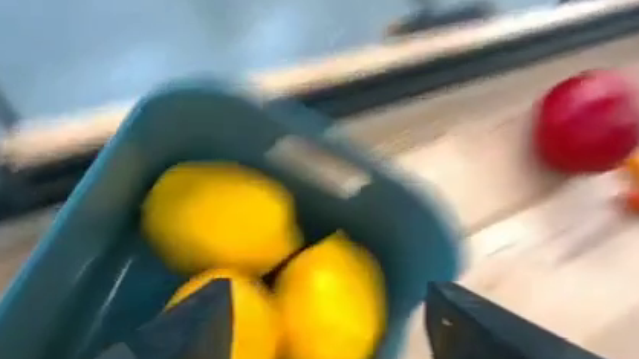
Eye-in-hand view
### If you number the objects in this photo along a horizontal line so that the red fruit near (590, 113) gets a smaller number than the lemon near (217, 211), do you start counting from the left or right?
right

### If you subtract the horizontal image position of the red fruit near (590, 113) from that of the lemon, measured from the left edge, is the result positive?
no

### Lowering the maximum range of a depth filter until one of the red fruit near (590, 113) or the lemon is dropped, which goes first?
the red fruit

